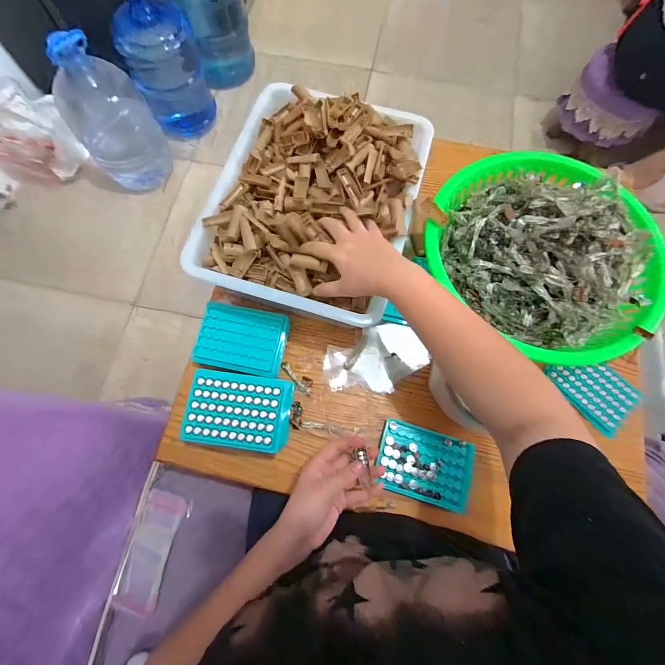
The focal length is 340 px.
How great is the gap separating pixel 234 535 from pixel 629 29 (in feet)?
5.622

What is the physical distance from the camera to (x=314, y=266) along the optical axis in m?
0.461

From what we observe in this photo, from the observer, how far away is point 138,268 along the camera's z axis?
3.807 feet

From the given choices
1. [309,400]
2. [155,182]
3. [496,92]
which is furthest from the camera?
[496,92]

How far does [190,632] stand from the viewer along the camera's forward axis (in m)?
0.357

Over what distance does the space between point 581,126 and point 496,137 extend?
27.6cm

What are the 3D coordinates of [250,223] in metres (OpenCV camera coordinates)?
(-0.111, -0.148, 0.458)

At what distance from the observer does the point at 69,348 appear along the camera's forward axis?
3.411 ft

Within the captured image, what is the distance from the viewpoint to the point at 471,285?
51.7 centimetres

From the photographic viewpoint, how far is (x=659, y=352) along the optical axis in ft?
2.701

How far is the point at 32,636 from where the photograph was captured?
1.331 ft

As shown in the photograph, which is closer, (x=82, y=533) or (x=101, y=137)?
(x=82, y=533)

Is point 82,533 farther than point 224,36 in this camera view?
No

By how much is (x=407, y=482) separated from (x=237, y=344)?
317 mm

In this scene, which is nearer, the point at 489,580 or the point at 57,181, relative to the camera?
the point at 489,580

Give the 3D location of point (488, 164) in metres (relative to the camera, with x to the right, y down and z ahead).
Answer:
(0.241, -0.261, 0.530)

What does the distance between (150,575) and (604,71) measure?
178.7 centimetres

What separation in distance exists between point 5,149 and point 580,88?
77.44 inches

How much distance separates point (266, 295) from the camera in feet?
1.520

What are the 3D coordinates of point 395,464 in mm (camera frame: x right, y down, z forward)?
(89, 188, 489)

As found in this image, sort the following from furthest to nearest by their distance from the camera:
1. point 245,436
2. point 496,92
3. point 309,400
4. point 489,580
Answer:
point 496,92 → point 309,400 → point 245,436 → point 489,580

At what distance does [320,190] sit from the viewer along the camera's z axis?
51.4 cm

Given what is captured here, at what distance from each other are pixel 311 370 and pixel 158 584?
0.398 m
